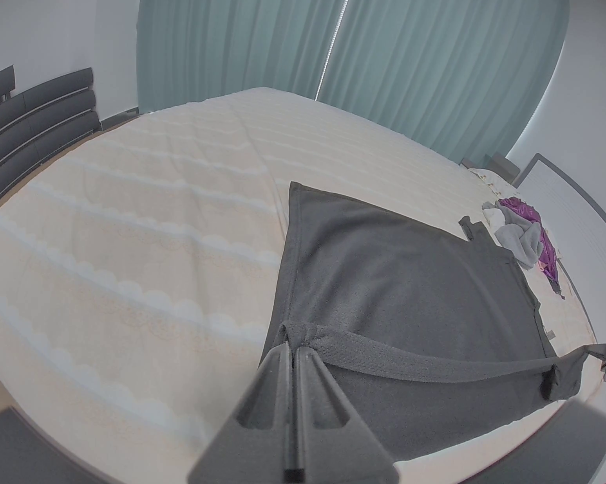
Determine whether pixel (316, 152) is positioned at a distance of less than 100 cm from the camera. Return a boolean.
True
Where along the depth axis is pixel (459, 294), counting from the camera (centimeters)? Just the number.
22.6
What distance separates pixel (458, 263) from pixel (316, 152) (centimeters)? Just the number.
34.5
Next, the distance between pixel (459, 294) and pixel (312, 215). Give it in centimeters. Just the number.
22.2
Which lies at the greater depth: pixel (445, 268) or pixel (444, 236)?
pixel (444, 236)
Can you tell if pixel (458, 263) is closer to the camera than pixel (155, 385)? Return a boolean.
False
What's the distance from my viewpoint to pixel (312, 215) (centimeters)? Just the number.
24.9
How far off is pixel (444, 236) from pixel (155, 385) (centimeters)? Just the number.
42.2
